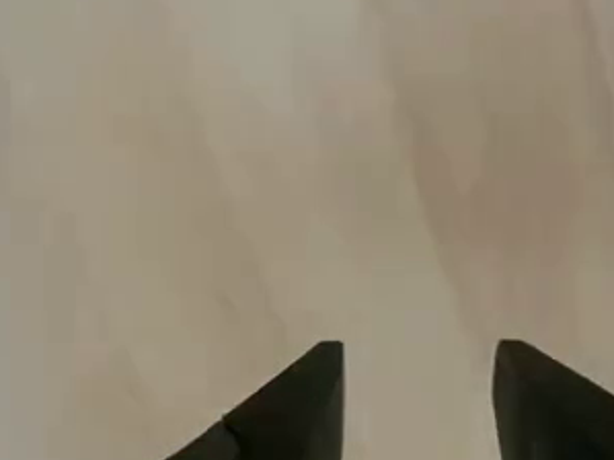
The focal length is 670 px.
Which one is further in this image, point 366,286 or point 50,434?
point 50,434

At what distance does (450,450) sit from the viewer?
178mm

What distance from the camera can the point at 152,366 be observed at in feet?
0.627

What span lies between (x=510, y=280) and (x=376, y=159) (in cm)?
4.5

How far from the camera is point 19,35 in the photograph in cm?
17.4

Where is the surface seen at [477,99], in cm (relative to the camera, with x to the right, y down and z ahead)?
(4.0, -3.0, 15.4)

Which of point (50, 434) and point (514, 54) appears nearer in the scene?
point (514, 54)

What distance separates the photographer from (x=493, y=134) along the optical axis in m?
0.155

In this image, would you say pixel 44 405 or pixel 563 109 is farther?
pixel 44 405

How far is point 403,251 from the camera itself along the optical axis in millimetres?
167

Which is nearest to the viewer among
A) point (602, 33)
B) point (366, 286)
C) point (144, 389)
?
point (602, 33)

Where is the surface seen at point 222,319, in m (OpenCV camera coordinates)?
(-0.023, 0.024, 0.183)

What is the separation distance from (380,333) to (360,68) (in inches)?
2.65

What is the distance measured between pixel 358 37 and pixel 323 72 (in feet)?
0.037

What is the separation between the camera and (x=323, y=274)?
173 mm

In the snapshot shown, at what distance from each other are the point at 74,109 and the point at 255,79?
4.9 centimetres

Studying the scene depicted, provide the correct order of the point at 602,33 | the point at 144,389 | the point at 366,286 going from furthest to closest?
the point at 144,389
the point at 366,286
the point at 602,33

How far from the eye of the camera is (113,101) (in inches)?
6.81

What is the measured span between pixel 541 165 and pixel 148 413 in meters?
0.130

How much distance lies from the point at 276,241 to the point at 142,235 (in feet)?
0.121

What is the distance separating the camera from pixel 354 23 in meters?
0.155

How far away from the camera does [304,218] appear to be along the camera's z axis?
0.170m

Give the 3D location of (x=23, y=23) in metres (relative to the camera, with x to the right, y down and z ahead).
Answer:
(-0.071, -0.052, 0.173)
